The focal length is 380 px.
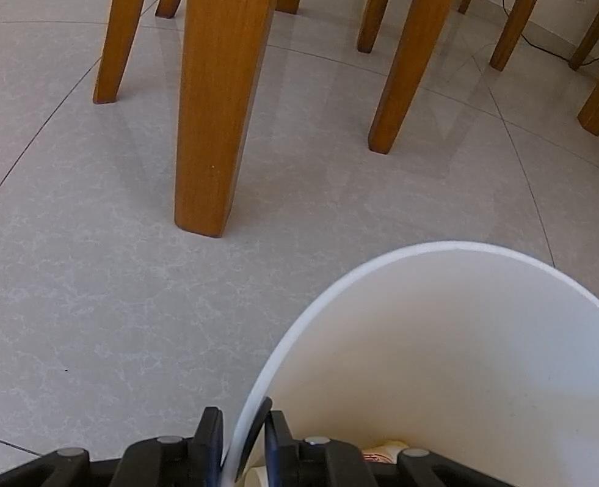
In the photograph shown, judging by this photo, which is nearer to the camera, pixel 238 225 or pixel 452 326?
pixel 452 326

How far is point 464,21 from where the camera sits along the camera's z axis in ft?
4.24

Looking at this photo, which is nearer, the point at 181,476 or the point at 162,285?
the point at 181,476

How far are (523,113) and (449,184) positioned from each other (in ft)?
1.66

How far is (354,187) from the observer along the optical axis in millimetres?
501

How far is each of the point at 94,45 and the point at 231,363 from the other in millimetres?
704

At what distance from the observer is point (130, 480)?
6.6cm

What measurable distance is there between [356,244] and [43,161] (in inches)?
16.51

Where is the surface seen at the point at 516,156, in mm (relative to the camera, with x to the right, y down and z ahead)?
(432, -185, 679)

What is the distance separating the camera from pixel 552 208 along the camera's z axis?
0.61 meters

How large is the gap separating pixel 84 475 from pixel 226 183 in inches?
12.55

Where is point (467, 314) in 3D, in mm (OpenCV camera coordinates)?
(82, 32, 176)

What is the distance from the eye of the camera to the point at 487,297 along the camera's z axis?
6.66 inches

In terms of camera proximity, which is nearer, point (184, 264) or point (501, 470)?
point (501, 470)

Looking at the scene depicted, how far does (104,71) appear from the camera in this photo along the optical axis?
50.5 centimetres

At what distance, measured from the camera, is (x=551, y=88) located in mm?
1088

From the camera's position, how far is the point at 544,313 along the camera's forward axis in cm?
16.0

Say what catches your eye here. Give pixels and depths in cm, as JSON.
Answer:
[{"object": "single white bin", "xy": [526, 378], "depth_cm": 17.0}]
